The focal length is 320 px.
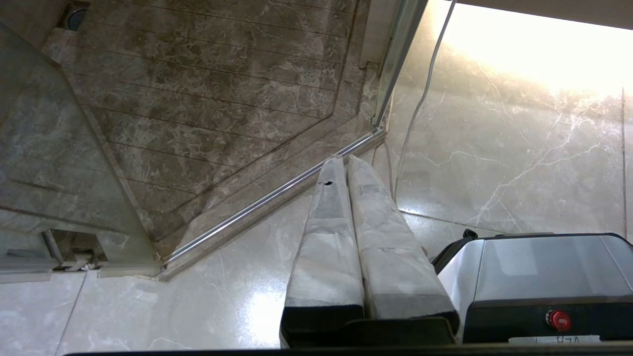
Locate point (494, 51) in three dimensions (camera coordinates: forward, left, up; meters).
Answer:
(0.781, -0.439, 0.321)

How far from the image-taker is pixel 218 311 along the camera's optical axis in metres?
0.627

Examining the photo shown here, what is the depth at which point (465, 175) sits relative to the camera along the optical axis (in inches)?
27.73

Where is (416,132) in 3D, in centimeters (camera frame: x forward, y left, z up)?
(72.9, -22.8, 11.3)

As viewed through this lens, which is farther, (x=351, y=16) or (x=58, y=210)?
(x=351, y=16)

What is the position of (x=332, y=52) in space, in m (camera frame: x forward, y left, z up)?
(0.765, -0.039, 0.310)

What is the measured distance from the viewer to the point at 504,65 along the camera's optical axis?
2.532ft

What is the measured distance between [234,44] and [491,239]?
2.256ft

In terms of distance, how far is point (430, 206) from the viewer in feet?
2.256

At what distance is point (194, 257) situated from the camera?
2.072ft

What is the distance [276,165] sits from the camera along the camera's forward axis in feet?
2.271

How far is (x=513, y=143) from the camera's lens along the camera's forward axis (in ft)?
2.372

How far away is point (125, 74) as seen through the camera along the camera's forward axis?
747 mm

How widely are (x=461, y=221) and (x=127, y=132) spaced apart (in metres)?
0.751

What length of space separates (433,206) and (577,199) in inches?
12.57

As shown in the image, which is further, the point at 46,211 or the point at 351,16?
the point at 351,16

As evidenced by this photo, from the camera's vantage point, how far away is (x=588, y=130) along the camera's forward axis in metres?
0.732

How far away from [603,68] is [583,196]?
1.098 ft

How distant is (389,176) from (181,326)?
52.1 cm

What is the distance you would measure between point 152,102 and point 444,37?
2.352 feet

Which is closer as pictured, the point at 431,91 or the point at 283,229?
the point at 283,229
